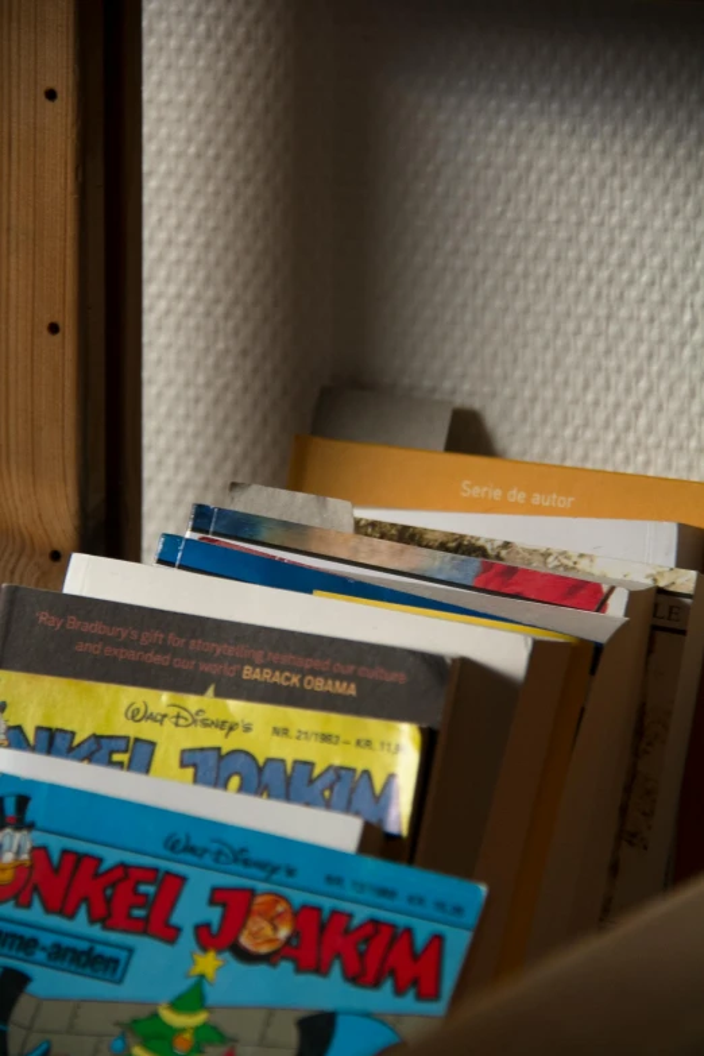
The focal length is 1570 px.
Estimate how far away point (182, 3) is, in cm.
61.0
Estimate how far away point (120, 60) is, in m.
0.619
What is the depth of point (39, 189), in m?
0.608
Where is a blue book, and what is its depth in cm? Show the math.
Pixel: (289, 575)
Endpoints: (159, 548), (502, 621)
Span in pixels = √((502 - 159)² + (621 - 548)²) = 351 px
Physical span ≈ 11.0 cm
Depth = focal length × physical span / span in pixels = 1570 × 11.0 / 351 = 49.2 cm
